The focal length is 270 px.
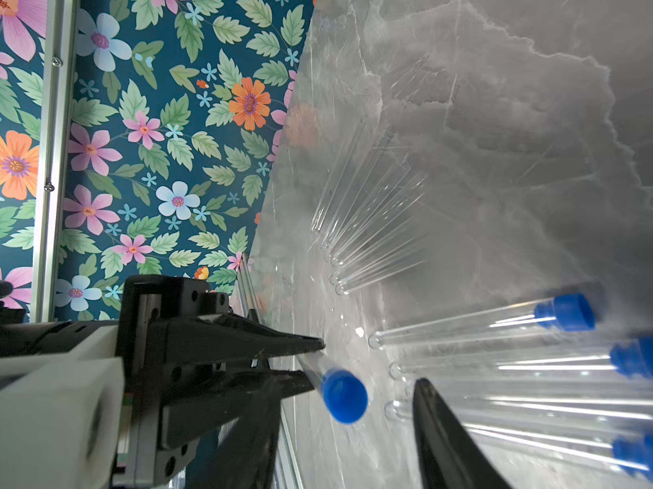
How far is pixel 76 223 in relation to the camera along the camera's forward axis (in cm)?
62.1

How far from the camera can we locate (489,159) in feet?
0.578

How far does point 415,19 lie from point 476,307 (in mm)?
264

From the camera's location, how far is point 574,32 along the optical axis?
0.144m

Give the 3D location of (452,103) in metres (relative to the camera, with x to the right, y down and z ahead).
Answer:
(0.099, -0.103, 0.209)

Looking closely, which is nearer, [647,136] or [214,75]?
[647,136]

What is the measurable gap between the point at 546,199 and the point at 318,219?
271mm

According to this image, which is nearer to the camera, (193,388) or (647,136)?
(647,136)

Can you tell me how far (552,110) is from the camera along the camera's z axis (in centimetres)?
14.7

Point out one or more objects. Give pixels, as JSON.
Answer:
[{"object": "stopper", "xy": [343, 396]}]

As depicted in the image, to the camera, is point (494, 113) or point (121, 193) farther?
point (121, 193)

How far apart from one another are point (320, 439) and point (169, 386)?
8.47 inches

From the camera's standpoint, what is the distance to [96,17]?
50.2cm

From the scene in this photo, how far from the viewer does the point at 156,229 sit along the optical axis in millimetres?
675

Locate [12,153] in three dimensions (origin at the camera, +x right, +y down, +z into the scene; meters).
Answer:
(-0.583, -0.158, 0.536)

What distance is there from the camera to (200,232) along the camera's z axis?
0.708 m

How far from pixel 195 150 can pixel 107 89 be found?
175 mm

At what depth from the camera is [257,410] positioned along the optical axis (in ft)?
0.257
